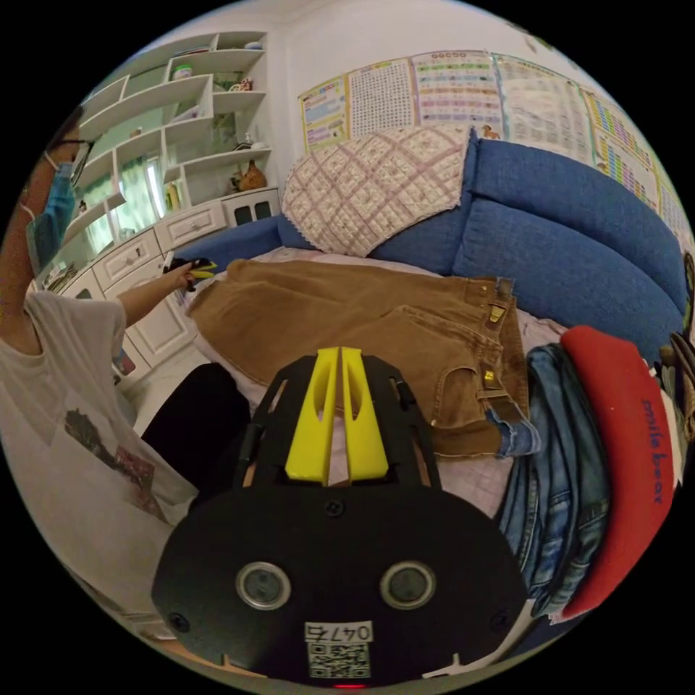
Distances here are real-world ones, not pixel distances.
the spot at x=505, y=290–the spot at x=295, y=261 distance: 148 cm
the spot at x=465, y=396 depth: 55 cm
the spot at x=444, y=279 depth estimate: 105 cm
the spot at x=434, y=192 depth estimate: 90 cm
